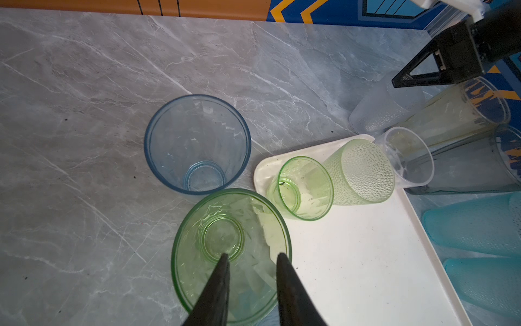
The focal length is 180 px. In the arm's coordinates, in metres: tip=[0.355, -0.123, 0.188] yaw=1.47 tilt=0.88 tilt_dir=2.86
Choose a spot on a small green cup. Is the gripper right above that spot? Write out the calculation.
Small green cup: pixel (301, 194)
Where the gripper would land: (224, 250)
Error right in the picture ≈ 0.115 m
Error up in the picture ≈ 0.074 m
Picture right, in the arm's axes = (cos(yaw), sin(yaw)) = (cos(1.47), sin(1.47)) = (0.101, 0.995)
Picture up, in the arm's axes = (-sin(yaw), cos(yaw)) = (-0.995, 0.101)
Move = error right × picture right + error up × picture up = 0.115 × (0.101, 0.995) + 0.074 × (-0.995, 0.101) = (-0.062, 0.122) m
New position = tip + move = (0.355, -0.123) + (-0.062, 0.122) = (0.293, -0.001) m
Distance to move = √((-0.062)² + 0.122²) = 0.137 m
Lined up (within 0.02 m)? 0.137 ≥ 0.02, so no
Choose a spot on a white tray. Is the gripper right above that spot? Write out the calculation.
White tray: pixel (368, 266)
Where the gripper would land: (224, 250)
Error right in the picture ≈ 0.225 m
Error up in the picture ≈ -0.026 m
Picture right, in the arm's axes = (cos(yaw), sin(yaw)) = (cos(1.47), sin(1.47)) = (0.101, 0.995)
Picture up, in the arm's axes = (-sin(yaw), cos(yaw)) = (-0.995, 0.101)
Move = error right × picture right + error up × picture up = 0.225 × (0.101, 0.995) + (-0.026) × (-0.995, 0.101) = (0.049, 0.221) m
New position = tip + move = (0.355, -0.123) + (0.049, 0.221) = (0.404, 0.098) m
Distance to move = √(0.049² + 0.221²) = 0.226 m
Lined up (within 0.02 m)? 0.226 ≥ 0.02, so no
